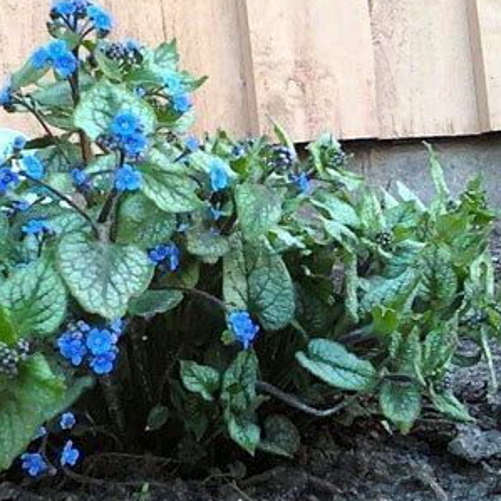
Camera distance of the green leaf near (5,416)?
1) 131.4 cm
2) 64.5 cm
2
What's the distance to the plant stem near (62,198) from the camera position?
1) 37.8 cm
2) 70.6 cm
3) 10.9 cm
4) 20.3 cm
2
